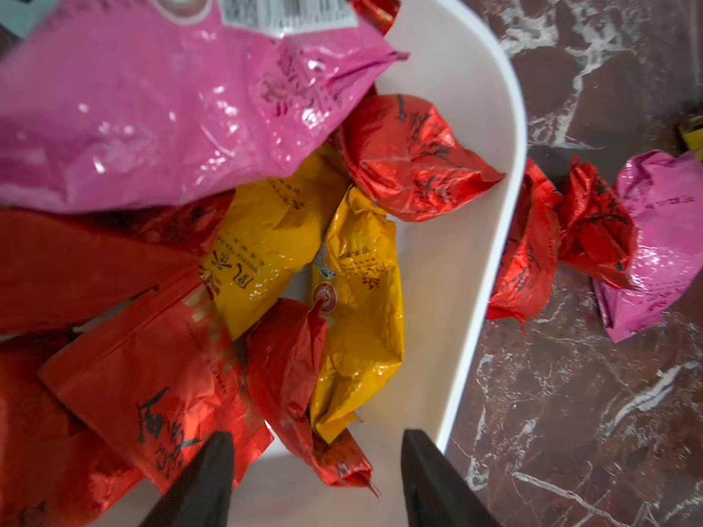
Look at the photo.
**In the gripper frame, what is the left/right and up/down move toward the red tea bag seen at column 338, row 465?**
0.8 cm right / 3.2 cm down

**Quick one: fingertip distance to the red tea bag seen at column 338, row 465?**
3.6 cm

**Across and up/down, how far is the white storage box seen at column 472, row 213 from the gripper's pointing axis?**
7.3 cm right / 3.9 cm up

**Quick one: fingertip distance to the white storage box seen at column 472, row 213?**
11.6 cm

